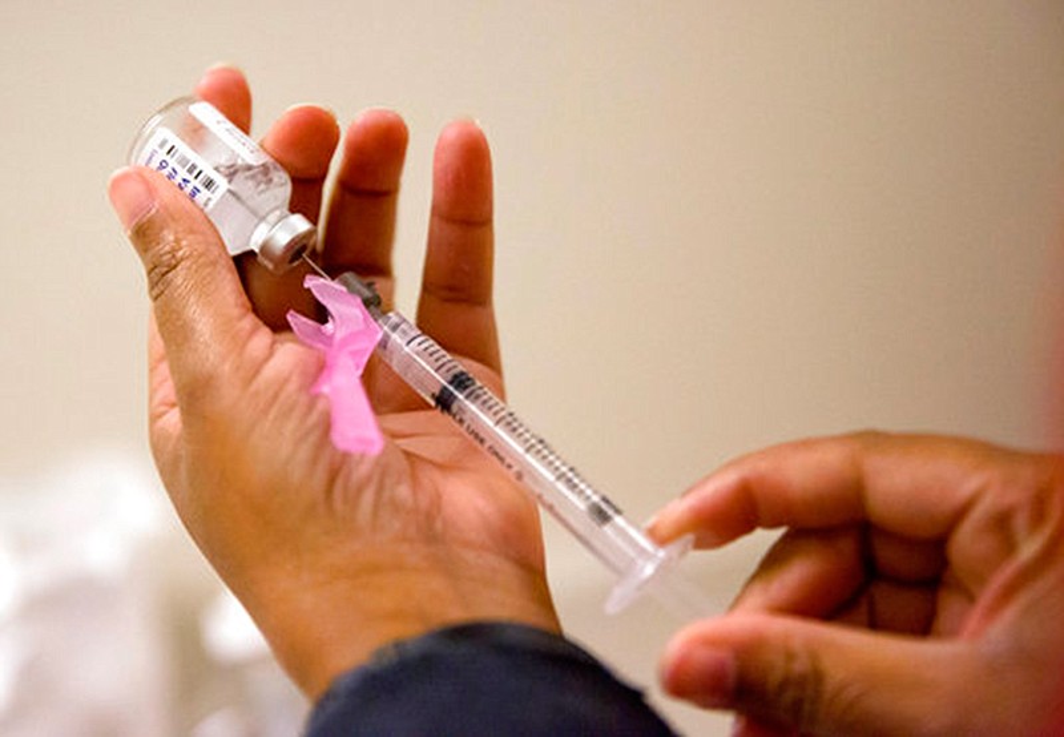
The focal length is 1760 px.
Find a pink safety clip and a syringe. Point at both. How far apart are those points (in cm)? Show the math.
Pink safety clip: pixel (343, 363), depth ≈ 35.6 cm
Syringe: pixel (532, 462), depth ≈ 34.5 cm
Offset across the image ≈ 4.3 cm
Depth offset = 35.6 − 34.5 = 1.1 cm
Total distance = √(offset across the image² + depth offset²) = √(4.3² + 1.1²) = 4.4 cm
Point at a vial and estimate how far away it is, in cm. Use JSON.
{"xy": [226, 180], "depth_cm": 36.5}
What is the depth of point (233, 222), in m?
0.369
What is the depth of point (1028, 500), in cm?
31.3
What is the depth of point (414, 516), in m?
0.345
